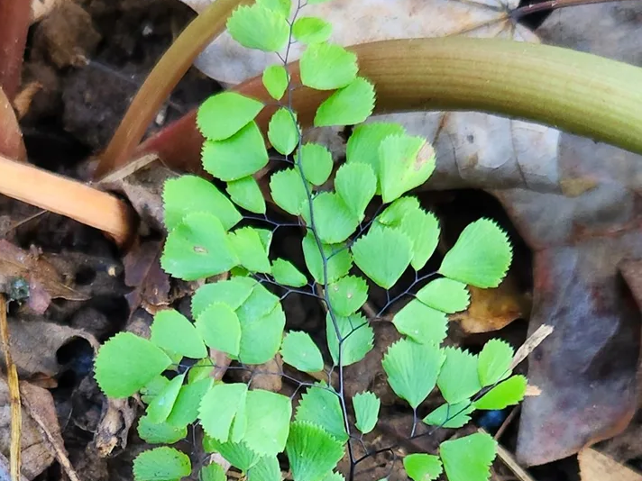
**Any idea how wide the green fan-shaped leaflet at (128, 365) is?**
1.4 centimeters

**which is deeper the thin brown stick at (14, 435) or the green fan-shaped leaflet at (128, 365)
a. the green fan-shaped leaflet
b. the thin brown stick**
b.

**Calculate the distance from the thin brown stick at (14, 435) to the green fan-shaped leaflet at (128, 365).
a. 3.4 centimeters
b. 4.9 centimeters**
b.

